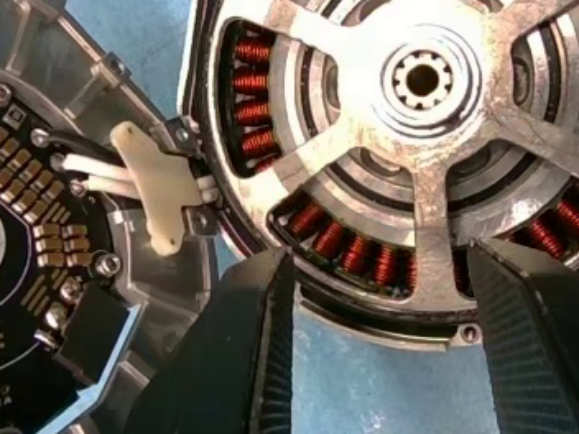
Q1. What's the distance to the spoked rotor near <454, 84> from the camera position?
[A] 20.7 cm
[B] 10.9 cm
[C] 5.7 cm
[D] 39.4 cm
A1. [B]

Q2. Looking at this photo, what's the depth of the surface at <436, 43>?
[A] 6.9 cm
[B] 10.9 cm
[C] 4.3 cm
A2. [B]

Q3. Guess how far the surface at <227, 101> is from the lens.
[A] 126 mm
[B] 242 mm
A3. [A]

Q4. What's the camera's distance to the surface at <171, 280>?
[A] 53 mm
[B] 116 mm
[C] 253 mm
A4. [B]

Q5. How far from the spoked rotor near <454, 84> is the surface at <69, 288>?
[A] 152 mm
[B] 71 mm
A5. [B]

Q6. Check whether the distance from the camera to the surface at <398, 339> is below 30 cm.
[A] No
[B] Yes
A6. [B]

